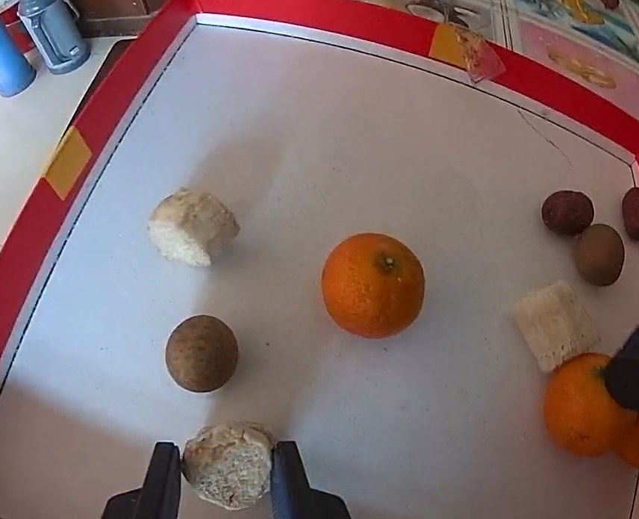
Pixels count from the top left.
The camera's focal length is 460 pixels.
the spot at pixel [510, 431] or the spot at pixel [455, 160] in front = The spot at pixel [510, 431].
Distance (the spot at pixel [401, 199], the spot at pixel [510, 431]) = 9.5cm.
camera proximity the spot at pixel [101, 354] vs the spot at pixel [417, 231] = The spot at pixel [101, 354].
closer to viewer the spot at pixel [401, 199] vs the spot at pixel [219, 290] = The spot at pixel [219, 290].
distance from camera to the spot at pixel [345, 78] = 21.0cm.
